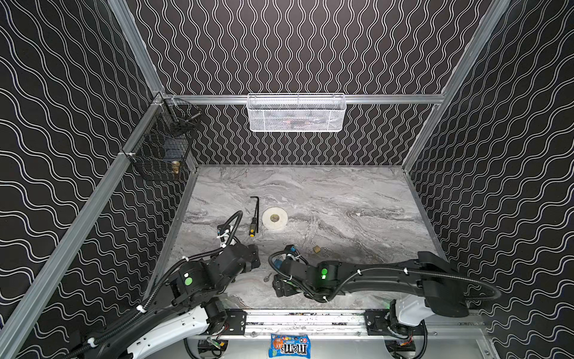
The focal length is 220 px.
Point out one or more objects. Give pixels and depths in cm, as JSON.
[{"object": "white tape roll", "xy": [283, 218], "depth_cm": 101.1}, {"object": "aluminium base rail", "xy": [268, 322], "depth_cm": 77.1}]
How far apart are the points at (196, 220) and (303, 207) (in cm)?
49.5
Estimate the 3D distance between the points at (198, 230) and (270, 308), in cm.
45.3
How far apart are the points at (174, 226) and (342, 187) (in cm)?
83.1
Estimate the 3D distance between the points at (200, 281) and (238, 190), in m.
0.679
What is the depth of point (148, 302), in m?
0.444
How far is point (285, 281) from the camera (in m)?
0.569
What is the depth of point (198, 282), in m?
0.466
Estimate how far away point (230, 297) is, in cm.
81.4
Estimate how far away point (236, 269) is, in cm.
51.8
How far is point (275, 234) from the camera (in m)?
0.967
